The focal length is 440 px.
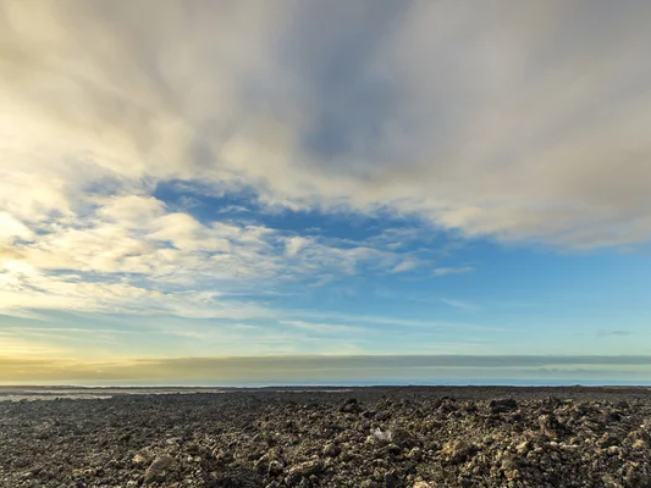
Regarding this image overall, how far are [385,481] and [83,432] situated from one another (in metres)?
16.9

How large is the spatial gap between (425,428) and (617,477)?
578 centimetres

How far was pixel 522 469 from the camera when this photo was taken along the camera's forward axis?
11.4 meters

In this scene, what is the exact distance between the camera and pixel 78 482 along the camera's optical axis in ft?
41.1

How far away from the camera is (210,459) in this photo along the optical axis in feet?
43.8

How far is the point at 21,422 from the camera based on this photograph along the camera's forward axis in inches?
956

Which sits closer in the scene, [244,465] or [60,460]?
[244,465]

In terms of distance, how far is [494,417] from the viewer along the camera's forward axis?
15.5m

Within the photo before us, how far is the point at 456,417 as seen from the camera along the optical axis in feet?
53.9

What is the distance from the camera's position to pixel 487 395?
108 ft

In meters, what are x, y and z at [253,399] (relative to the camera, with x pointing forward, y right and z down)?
(35.11, -5.85, 12.62)

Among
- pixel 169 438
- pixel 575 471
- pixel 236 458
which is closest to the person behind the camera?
pixel 575 471

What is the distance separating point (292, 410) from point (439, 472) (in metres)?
12.5

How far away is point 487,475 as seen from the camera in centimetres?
1143

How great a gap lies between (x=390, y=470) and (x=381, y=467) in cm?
24

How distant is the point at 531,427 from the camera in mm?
14522

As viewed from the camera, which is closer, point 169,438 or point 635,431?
point 635,431

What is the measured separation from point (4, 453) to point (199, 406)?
1479 cm

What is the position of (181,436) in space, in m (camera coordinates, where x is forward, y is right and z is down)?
(19.22, -6.42, 8.58)

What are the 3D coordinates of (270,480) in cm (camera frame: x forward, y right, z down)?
(1187, -151, 646)

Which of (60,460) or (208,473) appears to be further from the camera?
(60,460)

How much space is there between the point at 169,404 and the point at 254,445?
2106cm

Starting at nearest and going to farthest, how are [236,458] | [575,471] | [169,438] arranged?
[575,471] → [236,458] → [169,438]
